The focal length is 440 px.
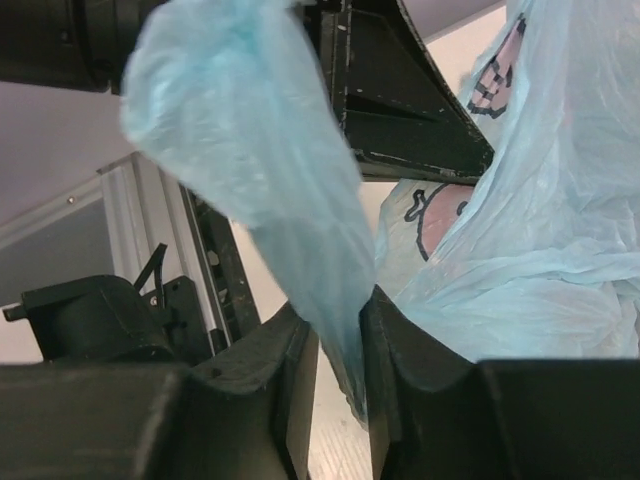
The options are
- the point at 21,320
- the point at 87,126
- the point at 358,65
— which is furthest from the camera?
the point at 87,126

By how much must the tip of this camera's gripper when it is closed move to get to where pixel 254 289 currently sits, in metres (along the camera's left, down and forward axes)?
(0.067, 0.028, 0.261)

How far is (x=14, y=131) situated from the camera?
1.502 feet

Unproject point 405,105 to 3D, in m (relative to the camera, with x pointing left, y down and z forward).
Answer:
(-0.033, -0.051, 0.163)

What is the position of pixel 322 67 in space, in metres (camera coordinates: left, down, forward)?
(-0.001, -0.056, 0.142)

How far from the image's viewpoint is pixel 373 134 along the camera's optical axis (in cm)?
16.2

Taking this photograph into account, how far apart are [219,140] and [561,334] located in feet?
0.457

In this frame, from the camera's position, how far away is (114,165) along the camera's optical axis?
0.529 meters

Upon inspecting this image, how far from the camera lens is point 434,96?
168 mm

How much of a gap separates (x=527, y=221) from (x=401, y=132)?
0.196 feet

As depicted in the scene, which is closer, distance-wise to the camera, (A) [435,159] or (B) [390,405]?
(B) [390,405]

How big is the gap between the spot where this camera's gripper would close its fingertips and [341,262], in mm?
40

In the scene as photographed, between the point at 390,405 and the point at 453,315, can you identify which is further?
the point at 453,315

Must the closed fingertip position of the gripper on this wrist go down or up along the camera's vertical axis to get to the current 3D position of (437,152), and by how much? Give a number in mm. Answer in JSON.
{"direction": "up", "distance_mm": 53}

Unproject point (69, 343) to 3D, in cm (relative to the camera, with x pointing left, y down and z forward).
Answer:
(14.4, 6.0, 25.9)

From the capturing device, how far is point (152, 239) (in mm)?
469

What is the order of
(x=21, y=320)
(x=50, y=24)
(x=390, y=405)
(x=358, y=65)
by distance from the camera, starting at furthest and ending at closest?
1. (x=21, y=320)
2. (x=358, y=65)
3. (x=50, y=24)
4. (x=390, y=405)

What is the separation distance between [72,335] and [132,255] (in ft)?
0.697

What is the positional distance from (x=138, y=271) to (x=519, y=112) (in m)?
0.400

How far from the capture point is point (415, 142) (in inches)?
6.55

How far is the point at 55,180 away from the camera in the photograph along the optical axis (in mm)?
523

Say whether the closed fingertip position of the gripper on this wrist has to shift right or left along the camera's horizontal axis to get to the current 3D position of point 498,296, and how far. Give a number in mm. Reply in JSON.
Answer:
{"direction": "right", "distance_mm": 60}

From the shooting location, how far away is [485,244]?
0.529ft

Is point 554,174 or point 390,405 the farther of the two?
point 554,174

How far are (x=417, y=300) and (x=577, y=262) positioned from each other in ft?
0.215

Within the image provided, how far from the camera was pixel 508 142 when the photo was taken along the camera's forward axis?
0.163 metres

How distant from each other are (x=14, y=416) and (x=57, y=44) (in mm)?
143
